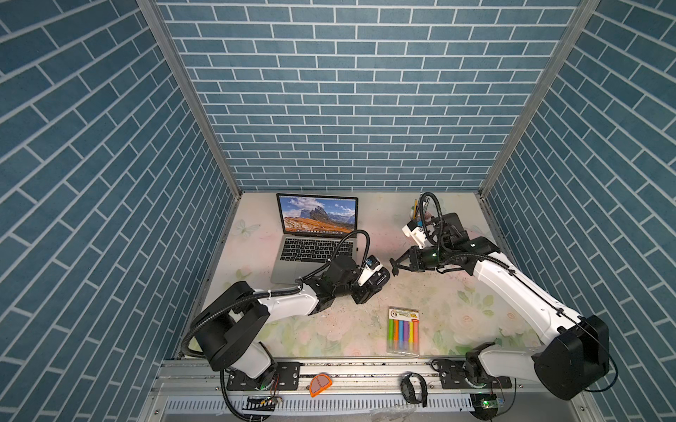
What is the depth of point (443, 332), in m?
0.84
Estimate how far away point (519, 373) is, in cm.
54.1
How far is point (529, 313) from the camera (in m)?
0.47
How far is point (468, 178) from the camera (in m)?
1.22
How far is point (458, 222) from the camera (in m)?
0.64
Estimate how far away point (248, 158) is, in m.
1.13
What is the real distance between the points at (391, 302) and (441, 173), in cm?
64.0
